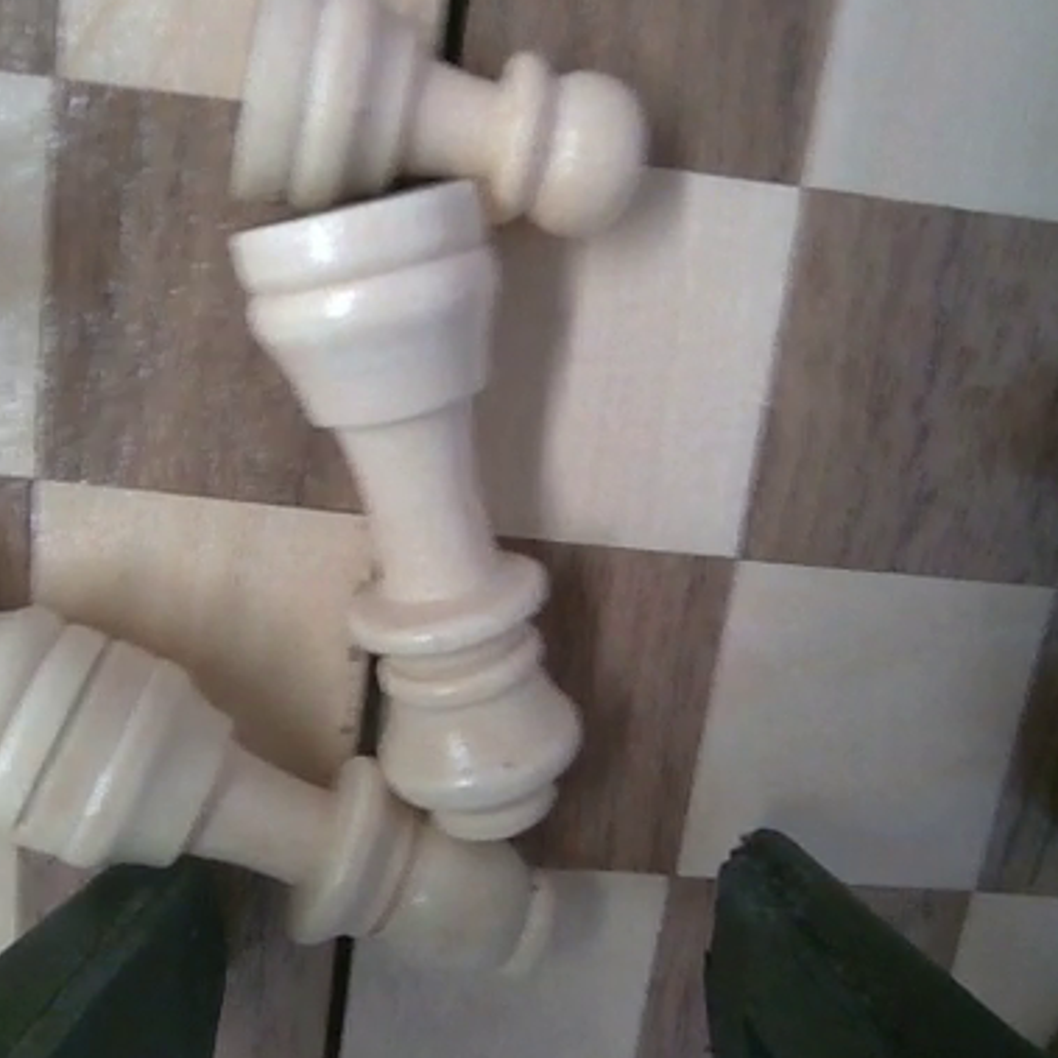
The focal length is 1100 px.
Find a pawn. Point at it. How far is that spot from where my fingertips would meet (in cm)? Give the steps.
Where the fingertips would meet: at (459, 888), depth ~ 9.5 cm
Pawn: at (350, 110), depth ~ 6.9 cm
Ahead = object depth - fingertip depth = 6.9 - 9.5 = -2.6 cm
Right of the fingertips ~ -0.7 cm
Down from the fingertips ~ -5.9 cm
Straight-line distance = sqrt(ahead**2 + right**2 + down**2) = sqrt((-2.6)**2 + (-0.7)**2 + (-5.9)**2) = 6.5 cm
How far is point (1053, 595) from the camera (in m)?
0.096
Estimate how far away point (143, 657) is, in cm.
8.3
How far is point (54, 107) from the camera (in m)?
0.081
